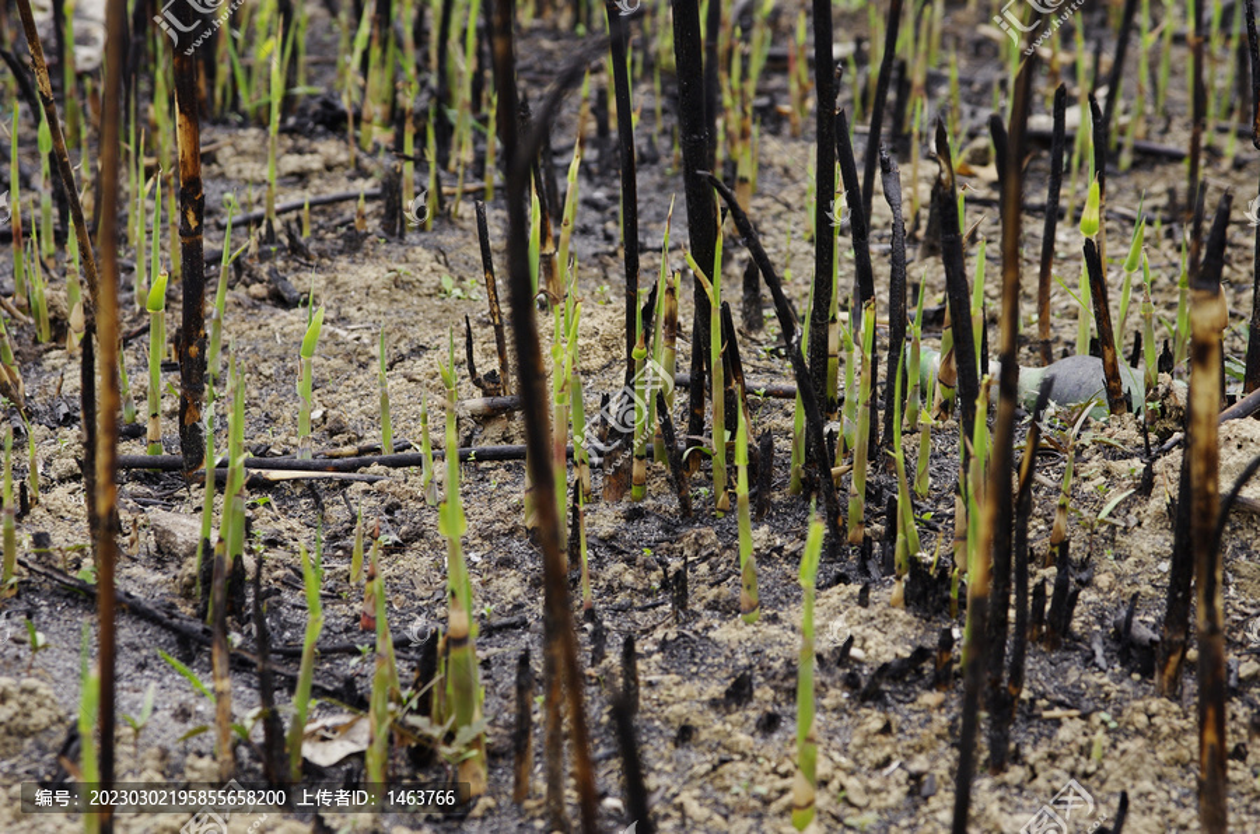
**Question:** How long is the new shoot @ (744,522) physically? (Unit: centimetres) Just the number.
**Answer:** 15.5

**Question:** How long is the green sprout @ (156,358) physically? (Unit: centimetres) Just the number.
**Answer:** 14.2

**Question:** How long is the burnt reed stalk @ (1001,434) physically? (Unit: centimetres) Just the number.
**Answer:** 41.7

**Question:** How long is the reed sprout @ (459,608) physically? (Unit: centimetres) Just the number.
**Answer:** 26.3

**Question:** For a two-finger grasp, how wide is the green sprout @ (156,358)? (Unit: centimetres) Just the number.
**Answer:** 1.0

